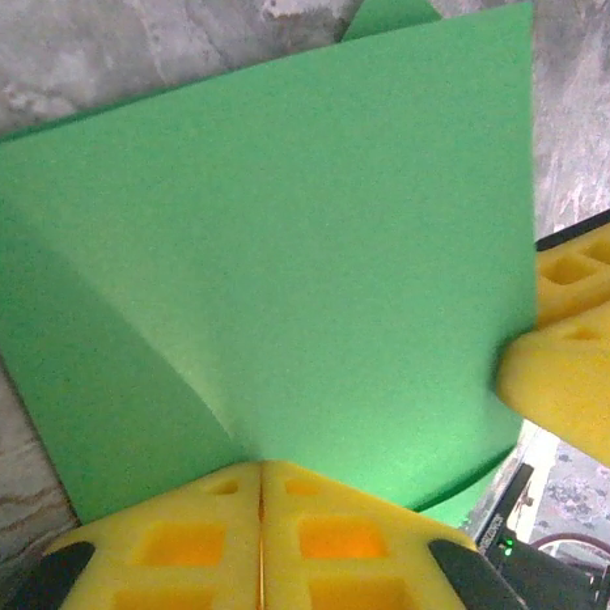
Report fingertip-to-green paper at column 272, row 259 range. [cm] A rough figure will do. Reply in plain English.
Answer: It's 4 cm.
